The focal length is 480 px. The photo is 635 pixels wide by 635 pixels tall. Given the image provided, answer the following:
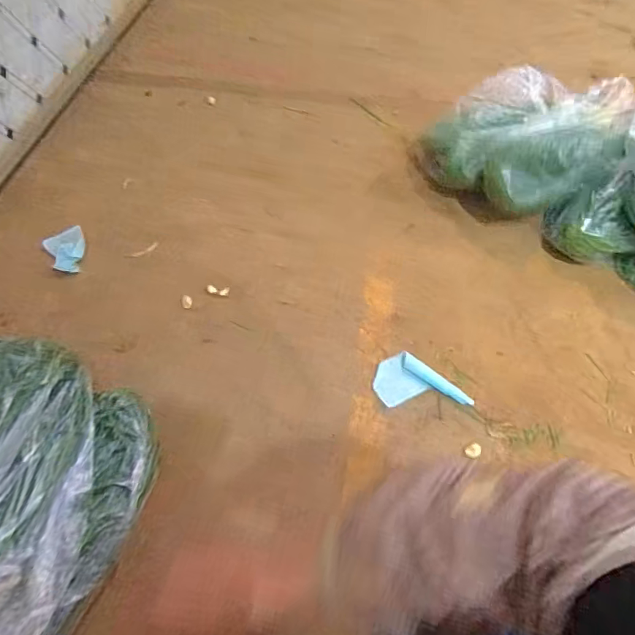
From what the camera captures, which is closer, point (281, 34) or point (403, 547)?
point (403, 547)

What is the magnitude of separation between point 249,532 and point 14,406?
341 millimetres

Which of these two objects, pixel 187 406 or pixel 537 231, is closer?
pixel 187 406

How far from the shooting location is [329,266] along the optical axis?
90.2 centimetres

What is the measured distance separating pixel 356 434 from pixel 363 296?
0.244 m

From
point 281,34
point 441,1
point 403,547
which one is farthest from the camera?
point 441,1

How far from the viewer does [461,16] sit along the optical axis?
1.486 metres

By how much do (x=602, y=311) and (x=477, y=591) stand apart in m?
0.793

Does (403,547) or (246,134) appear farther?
(246,134)

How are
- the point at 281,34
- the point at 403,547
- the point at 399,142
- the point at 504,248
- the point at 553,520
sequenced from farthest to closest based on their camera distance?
the point at 281,34 → the point at 399,142 → the point at 504,248 → the point at 403,547 → the point at 553,520

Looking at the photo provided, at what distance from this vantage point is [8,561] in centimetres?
55.3

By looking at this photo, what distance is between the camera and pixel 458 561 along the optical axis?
27.3 centimetres

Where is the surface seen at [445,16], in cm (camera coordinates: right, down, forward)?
(43.5, -102.6, 147.9)

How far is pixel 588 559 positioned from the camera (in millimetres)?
235

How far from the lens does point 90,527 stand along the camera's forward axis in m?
0.621

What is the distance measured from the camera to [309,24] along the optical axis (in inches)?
53.96

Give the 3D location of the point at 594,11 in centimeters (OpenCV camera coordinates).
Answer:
(95.8, -105.4, 148.1)

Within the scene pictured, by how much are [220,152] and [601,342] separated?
872 mm

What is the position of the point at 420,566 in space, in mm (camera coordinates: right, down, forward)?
(57, 131, 280)

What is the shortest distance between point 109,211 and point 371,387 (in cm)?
60.9

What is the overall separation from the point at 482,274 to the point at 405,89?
65.9 cm

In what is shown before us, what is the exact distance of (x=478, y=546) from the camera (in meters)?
0.273

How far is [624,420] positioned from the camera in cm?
80.2
